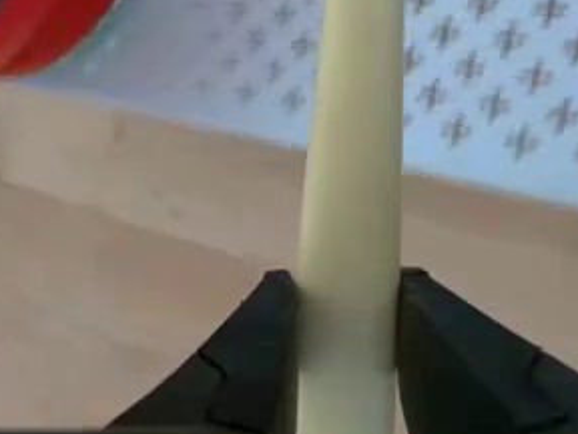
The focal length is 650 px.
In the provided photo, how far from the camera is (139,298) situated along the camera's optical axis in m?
0.41

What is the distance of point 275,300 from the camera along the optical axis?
0.302 ft

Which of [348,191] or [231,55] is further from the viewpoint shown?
[231,55]

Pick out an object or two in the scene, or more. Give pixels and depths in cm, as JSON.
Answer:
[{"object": "knife", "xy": [350, 165], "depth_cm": 10.6}]

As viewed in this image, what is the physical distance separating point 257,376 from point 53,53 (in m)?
0.17

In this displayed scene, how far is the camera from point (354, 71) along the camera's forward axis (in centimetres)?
10.6

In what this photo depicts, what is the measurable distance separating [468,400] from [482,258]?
0.789ft

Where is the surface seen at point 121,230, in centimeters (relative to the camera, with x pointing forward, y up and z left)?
(41.0, -0.8, 10.6)

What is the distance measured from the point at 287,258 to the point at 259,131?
16.7 cm

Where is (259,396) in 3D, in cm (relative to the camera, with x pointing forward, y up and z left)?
(6.5, -1.8, 0.3)

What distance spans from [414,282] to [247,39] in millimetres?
116

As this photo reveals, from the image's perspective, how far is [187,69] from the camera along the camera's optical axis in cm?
20.3

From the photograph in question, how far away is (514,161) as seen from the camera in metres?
0.16

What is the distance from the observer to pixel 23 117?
445mm

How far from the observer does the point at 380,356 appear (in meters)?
0.11

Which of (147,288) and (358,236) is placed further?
(147,288)

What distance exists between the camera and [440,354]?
0.258 ft

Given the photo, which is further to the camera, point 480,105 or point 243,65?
point 243,65
